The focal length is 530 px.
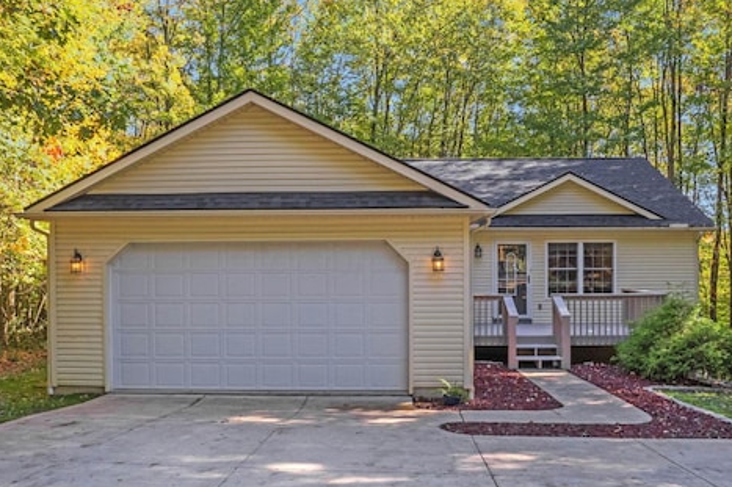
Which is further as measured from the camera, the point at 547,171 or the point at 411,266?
the point at 547,171

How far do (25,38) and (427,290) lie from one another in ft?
32.4

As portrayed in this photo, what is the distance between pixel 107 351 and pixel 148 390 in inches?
34.7

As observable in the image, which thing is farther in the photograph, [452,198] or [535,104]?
[535,104]

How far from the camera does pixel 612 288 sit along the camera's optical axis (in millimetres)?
13282

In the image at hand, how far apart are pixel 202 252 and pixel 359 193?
263cm

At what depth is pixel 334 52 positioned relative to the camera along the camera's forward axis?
23.0m

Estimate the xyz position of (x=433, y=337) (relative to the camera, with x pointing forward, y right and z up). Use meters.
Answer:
(8.03, 1.02, -1.43)

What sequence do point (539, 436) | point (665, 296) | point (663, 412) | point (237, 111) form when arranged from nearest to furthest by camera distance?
1. point (539, 436)
2. point (663, 412)
3. point (237, 111)
4. point (665, 296)

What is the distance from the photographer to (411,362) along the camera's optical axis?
26.3 feet

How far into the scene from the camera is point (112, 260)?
27.4 feet

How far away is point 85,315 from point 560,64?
20962mm

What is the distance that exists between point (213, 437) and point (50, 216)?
15.1ft

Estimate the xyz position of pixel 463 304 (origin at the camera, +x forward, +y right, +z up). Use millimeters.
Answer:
(7988, 1467, -928)

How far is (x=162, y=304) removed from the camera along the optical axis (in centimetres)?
836

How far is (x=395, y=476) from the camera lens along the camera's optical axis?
4578mm

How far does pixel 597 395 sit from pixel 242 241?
603 cm

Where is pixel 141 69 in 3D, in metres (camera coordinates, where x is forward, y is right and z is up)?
(17.02, -7.06, 5.46)

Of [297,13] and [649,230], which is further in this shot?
[297,13]

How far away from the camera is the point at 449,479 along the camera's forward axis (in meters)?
4.49

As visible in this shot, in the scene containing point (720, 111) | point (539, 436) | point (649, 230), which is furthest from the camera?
point (720, 111)

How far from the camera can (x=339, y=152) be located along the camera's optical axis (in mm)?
8507

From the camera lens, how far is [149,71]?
17298mm
